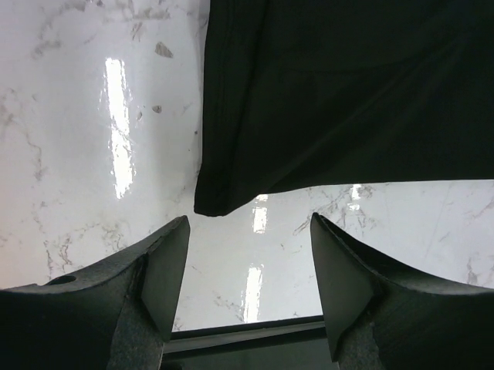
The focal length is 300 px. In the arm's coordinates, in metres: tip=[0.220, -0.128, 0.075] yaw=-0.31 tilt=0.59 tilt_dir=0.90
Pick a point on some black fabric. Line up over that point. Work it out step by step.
Black fabric: at (329, 92)
Spot straight below the gripper: (227, 183)
Offset right in the image ≈ 0.070 m
Offset up in the image ≈ 0.060 m
Image right, in the arm's axes = (cos(yaw), sin(yaw)) = (cos(-0.31), sin(-0.31)) = (0.952, -0.305)
Image up, in the arm's axes = (-sin(yaw), cos(yaw)) = (0.305, 0.952)
Move = offset right * image right + offset up * image up = 0.070 * (0.952, -0.305) + 0.060 * (0.305, 0.952) = (0.085, 0.036) m
Goal = tip + move = (0.220, -0.128) + (0.085, 0.036) = (0.305, -0.092) m
Distance to move = sqrt(0.085^2 + 0.036^2) = 0.092 m
Lined up to begin with (within 0.02 m)? 0.092 >= 0.02, so no
